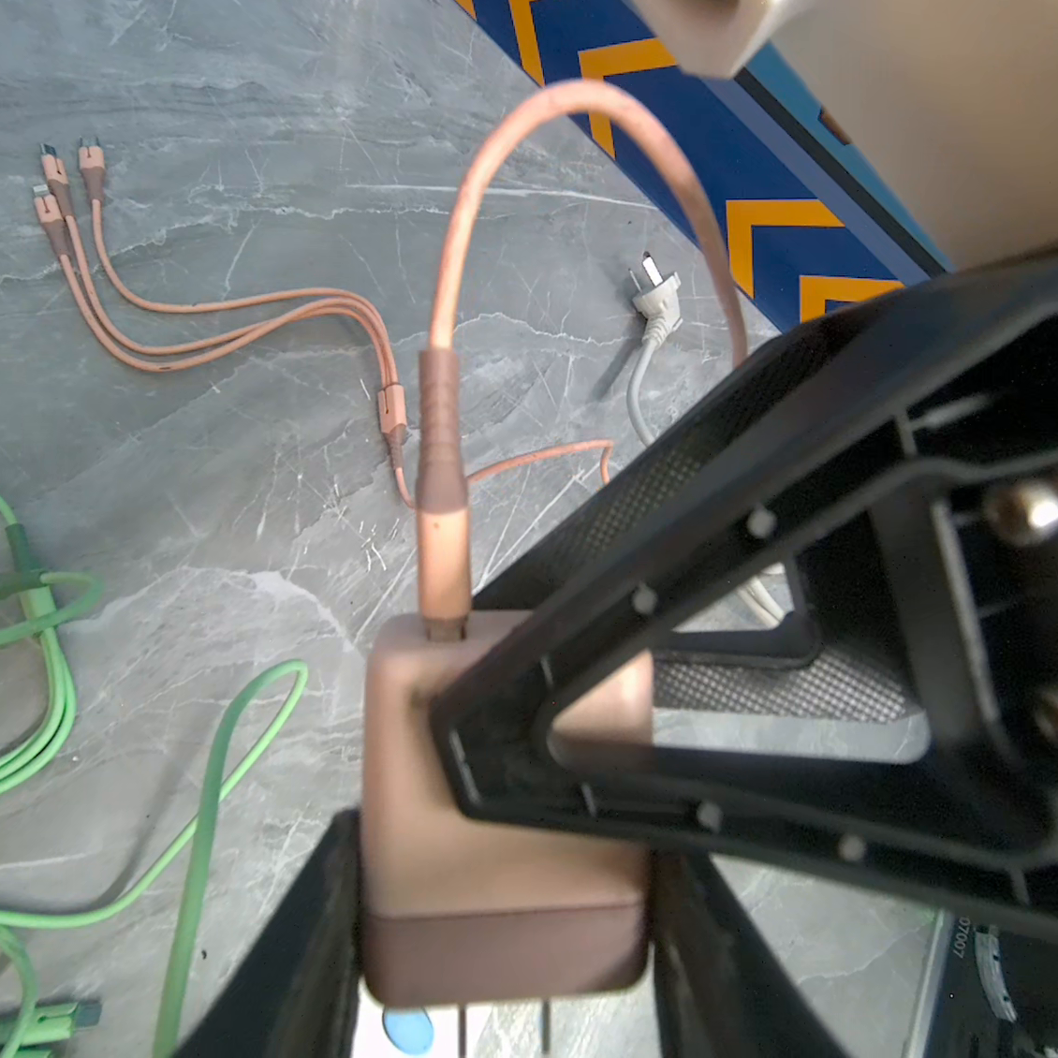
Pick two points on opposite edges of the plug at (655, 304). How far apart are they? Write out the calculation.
Physical size: about 5.5 cm
Endpoints: (652, 258), (659, 347)
Apparent size = sqrt((659 - 652)^2 + (347 - 258)^2) = 89 px
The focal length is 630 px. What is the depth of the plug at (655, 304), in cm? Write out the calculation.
Distance = focal length * physical size / apparent size = 630 * 5.5 / 89 = 38.9 cm
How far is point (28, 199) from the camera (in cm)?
30.2
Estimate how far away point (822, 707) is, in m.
0.113
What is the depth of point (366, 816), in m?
0.086
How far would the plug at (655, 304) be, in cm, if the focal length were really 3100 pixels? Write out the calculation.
Distance = focal length * physical size / apparent size = 3100 * 5.5 / 89 = 191.6 cm
